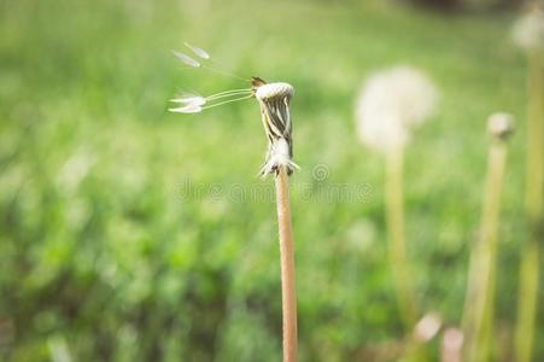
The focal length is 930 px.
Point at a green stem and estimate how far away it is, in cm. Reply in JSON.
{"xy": [399, 239], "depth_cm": 42.9}
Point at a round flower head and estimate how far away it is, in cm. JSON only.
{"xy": [393, 106], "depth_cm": 48.2}
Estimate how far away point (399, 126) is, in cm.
47.2
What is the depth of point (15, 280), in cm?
41.7
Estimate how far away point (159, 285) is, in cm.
42.1
